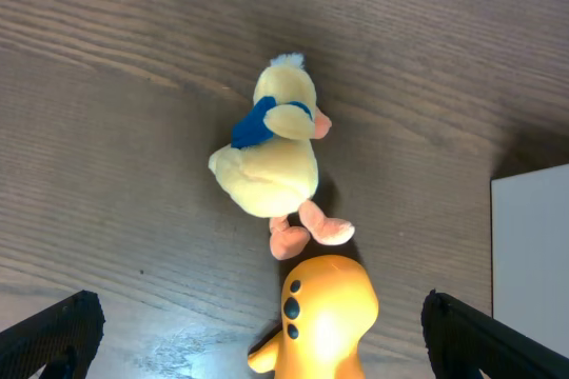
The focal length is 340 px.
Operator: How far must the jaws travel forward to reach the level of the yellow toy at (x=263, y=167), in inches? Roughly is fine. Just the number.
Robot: 5
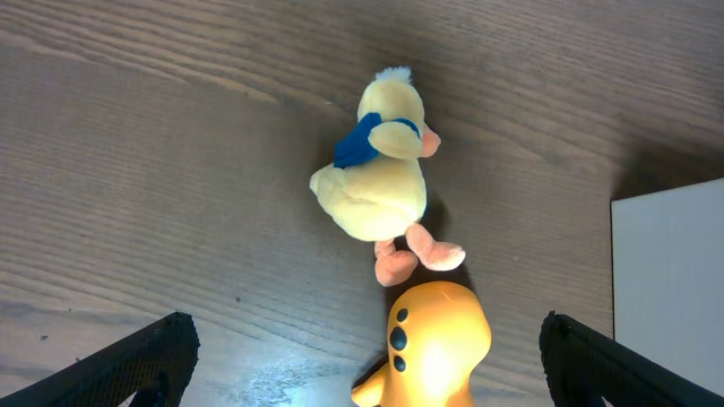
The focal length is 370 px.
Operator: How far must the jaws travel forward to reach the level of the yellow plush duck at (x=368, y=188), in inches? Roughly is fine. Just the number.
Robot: 5
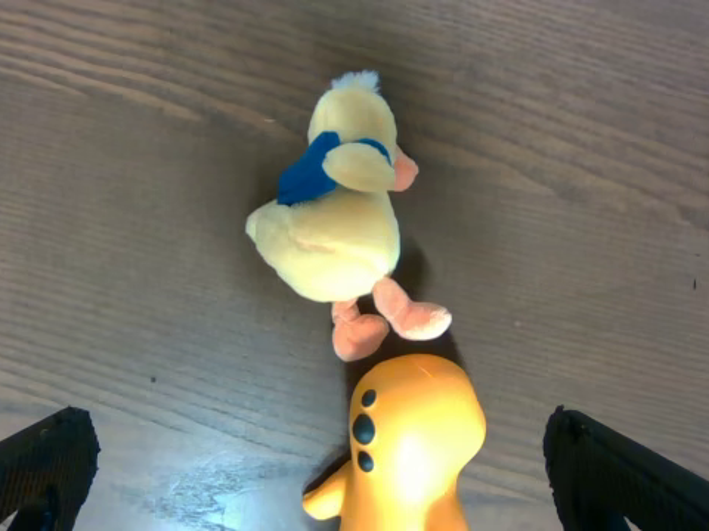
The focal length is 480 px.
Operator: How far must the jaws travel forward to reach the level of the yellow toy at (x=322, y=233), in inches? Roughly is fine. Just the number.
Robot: 5
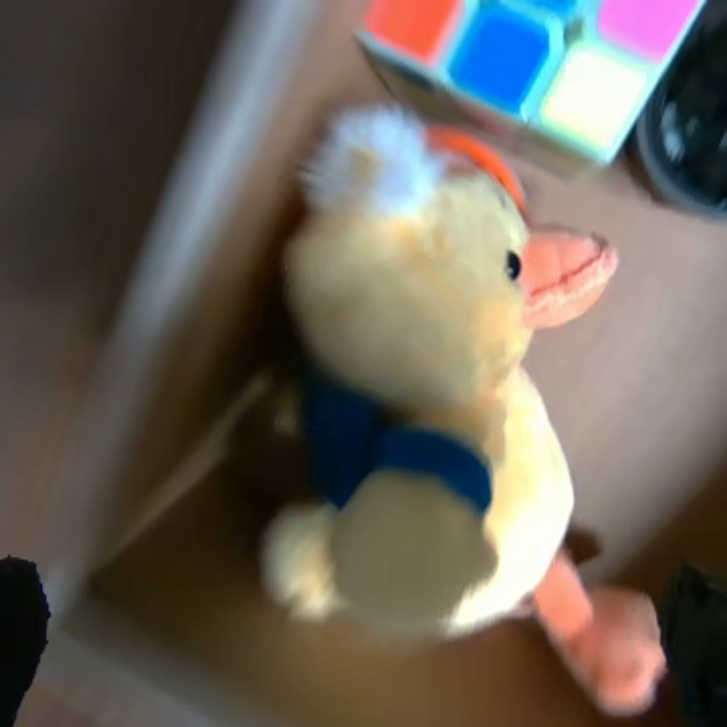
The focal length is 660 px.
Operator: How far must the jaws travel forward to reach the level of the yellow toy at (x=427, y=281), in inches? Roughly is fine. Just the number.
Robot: 2
